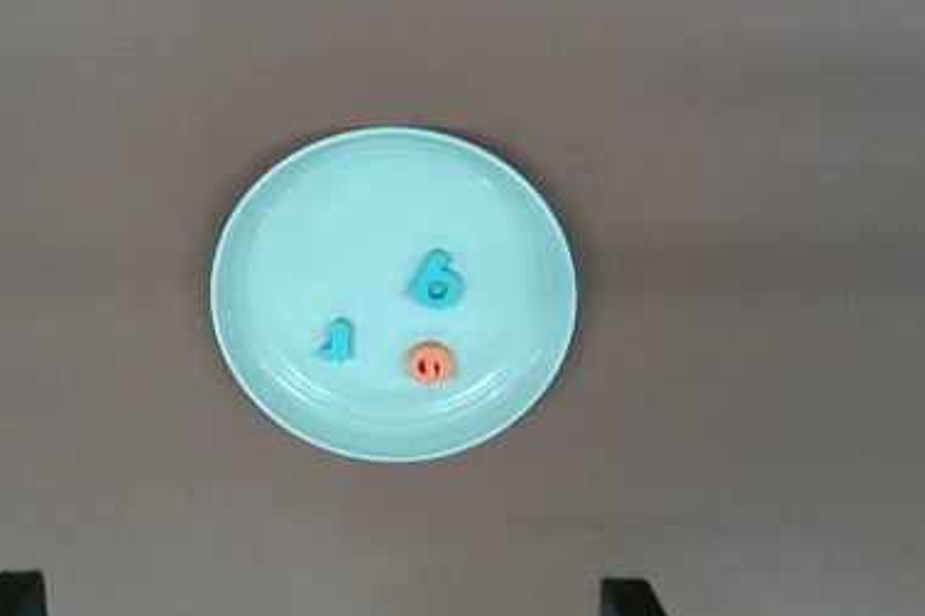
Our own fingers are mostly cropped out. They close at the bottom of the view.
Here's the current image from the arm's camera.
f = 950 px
lens-to-round mint-green plate near [331, 282] distance (inches) = 20.9
the round mint-green plate near [331, 282] left or right of hand = left
